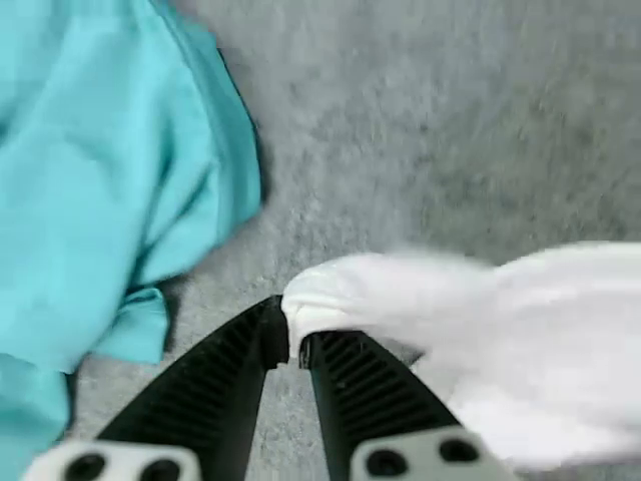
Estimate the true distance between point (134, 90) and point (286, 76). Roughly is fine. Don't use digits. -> seventy-two millimetres
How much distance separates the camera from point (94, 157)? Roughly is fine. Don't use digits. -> two hundred fourteen millimetres
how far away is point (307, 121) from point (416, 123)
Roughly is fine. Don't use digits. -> fifty-four millimetres
